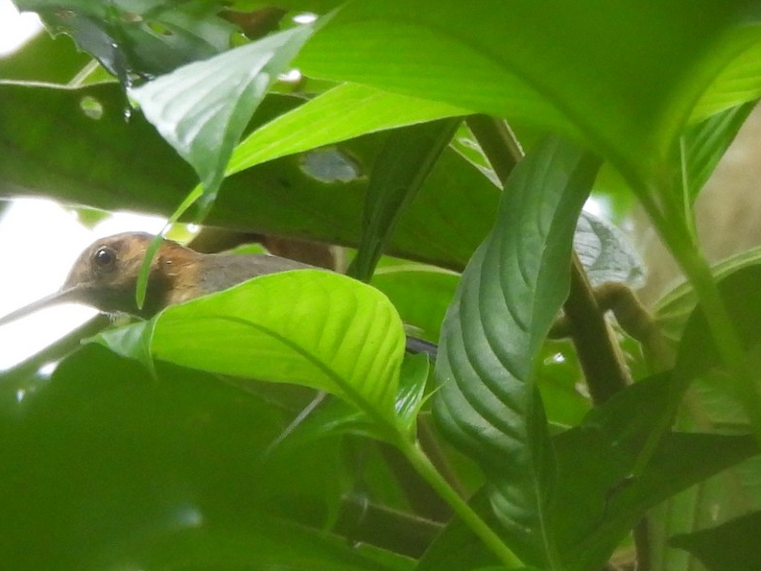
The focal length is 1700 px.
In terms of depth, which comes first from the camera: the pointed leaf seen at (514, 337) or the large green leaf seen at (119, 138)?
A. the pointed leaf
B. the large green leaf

A

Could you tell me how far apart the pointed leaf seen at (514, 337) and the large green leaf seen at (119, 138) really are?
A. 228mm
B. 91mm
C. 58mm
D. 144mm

D

